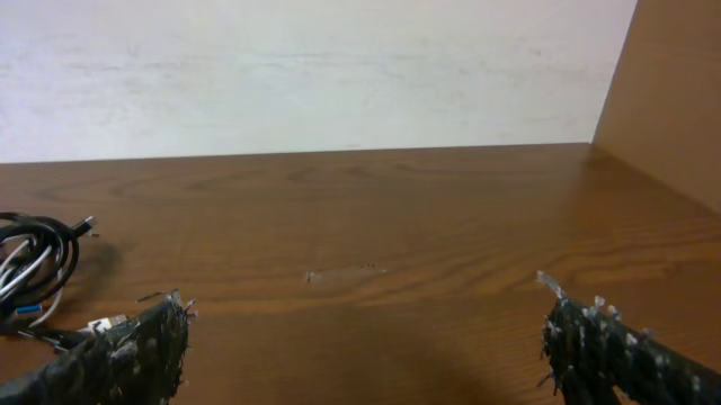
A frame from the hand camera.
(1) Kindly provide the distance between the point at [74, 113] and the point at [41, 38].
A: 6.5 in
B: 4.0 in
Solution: B: 4.0 in
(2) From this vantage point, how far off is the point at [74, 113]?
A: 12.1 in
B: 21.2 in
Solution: B: 21.2 in
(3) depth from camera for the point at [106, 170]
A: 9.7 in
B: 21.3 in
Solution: B: 21.3 in
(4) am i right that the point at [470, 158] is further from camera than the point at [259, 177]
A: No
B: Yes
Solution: B: Yes
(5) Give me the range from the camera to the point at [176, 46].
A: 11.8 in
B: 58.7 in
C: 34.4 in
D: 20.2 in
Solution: D: 20.2 in
